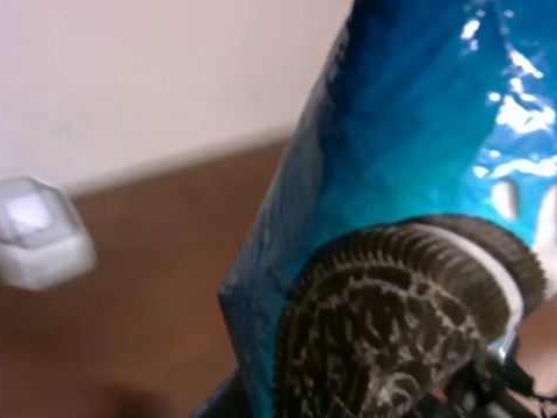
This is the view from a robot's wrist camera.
(1) Let me know whether pixel (149, 168) is farther from the camera than 370 mm. (yes/no)
Solution: Yes.
(2) For this image, determine the depth of pixel (255, 105). Measure in millimeters.
Solution: 816 mm.
(3) Measured from the camera, is pixel (180, 258) farther than pixel (533, 83)? (yes/no)
Solution: Yes.
(4) Pixel (86, 203): less than 1000 mm from camera? (yes/no)
Solution: Yes.
(5) depth of pixel (16, 301)
Measure in millimeters.
Solution: 498 mm.
(6) What's the camera's distance to pixel (51, 243)? Measure in millimeters.
Solution: 500 mm.
(7) What is the direct line distance between pixel (533, 83) and pixel (180, 258)? Measure in millimeters.
Solution: 607 mm.
